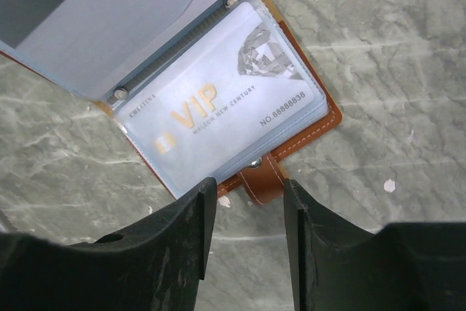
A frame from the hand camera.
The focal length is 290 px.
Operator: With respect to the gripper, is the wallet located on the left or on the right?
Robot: left
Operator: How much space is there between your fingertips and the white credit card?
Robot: 4.8cm
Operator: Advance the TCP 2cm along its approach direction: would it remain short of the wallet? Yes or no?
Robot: yes
